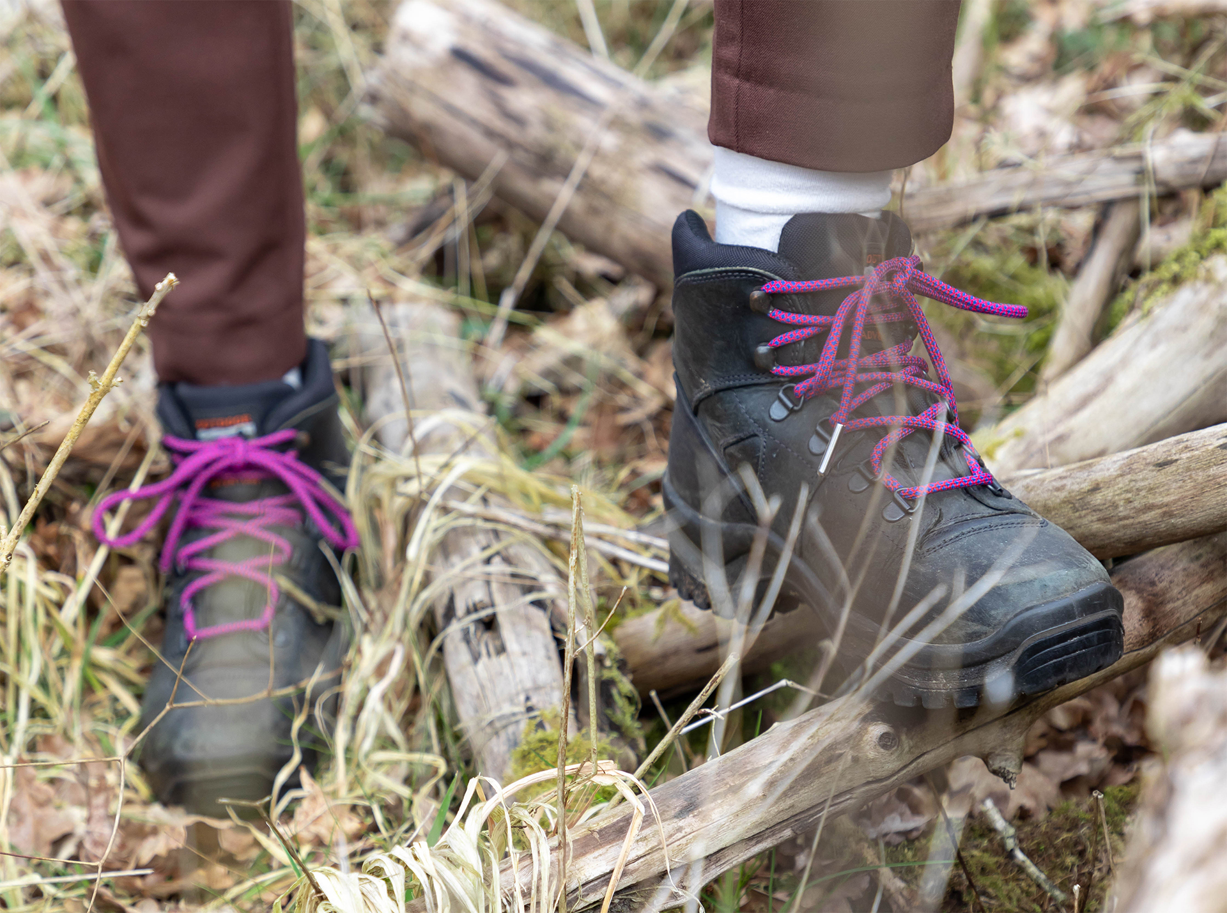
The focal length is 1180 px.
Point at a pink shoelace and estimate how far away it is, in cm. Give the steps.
Location: (884, 362)
Edges: (840, 276), (955, 487)
Size in the image = √((955 − 840)² + (487 − 276)²) = 240 px
Actual size ≈ 12.3 cm
Distance = focal length × actual size ÷ size in the image = 1180 × 12.3 ÷ 240 = 60.5 cm
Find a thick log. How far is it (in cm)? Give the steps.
Location: (487, 584)
Edges: (406, 305), (509, 768)
Size in the image = √((509 − 406)² + (768 − 305)²) = 474 px
Actual size ≈ 29.5 cm
Distance = focal length × actual size ÷ size in the image = 1180 × 29.5 ÷ 474 = 73.4 cm
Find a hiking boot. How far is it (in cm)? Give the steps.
Location: (863, 474)
Edges: (679, 220), (1025, 695)
Size in the image = √((1025 − 679)² + (695 − 220)²) = 588 px
Actual size ≈ 30.1 cm
Distance = focal length × actual size ÷ size in the image = 1180 × 30.1 ÷ 588 = 60.4 cm
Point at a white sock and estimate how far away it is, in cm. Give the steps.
Location: (784, 197)
Edges: (716, 200), (889, 189)
Size in the image = √((889 − 716)² + (200 − 189)²) = 173 px
Actual size ≈ 9.1 cm
Distance = focal length × actual size ÷ size in the image = 1180 × 9.1 ÷ 173 = 62.1 cm
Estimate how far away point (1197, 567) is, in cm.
59.6
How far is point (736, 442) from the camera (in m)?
0.651
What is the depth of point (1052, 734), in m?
0.687
